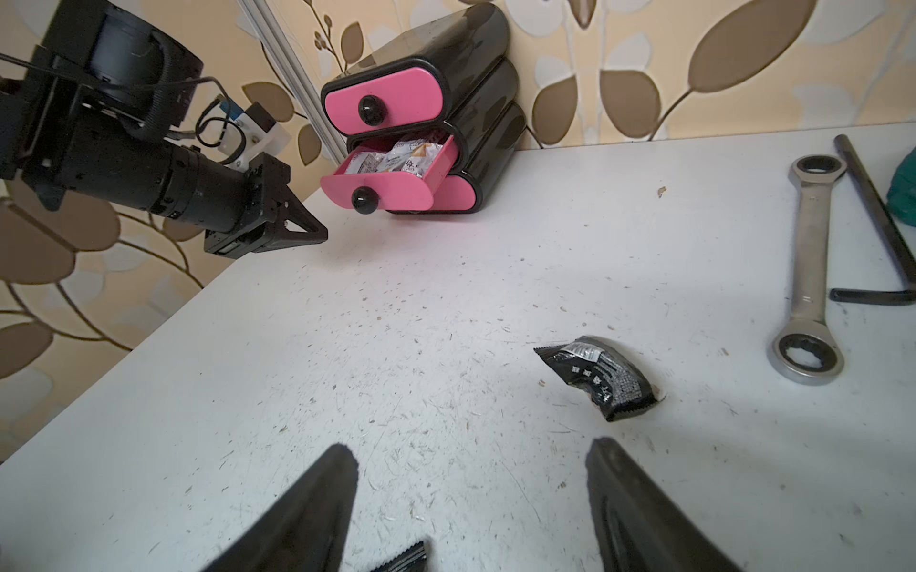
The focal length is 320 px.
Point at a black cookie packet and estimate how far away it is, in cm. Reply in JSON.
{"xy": [593, 368], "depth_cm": 22.3}
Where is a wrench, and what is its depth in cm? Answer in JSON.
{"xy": [816, 171], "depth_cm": 29.9}
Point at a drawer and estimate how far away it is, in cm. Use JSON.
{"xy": [402, 191], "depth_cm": 39.9}
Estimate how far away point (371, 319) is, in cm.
37.5
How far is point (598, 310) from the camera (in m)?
0.28
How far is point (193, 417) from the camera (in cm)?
36.1
